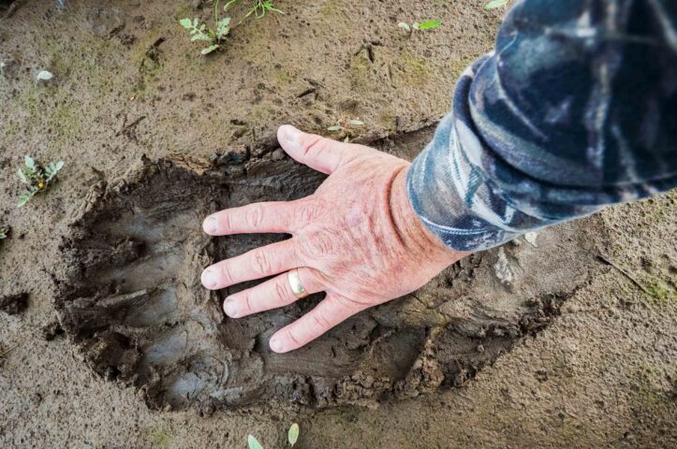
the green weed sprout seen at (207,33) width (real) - 43 mm
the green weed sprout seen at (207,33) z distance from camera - 522 mm
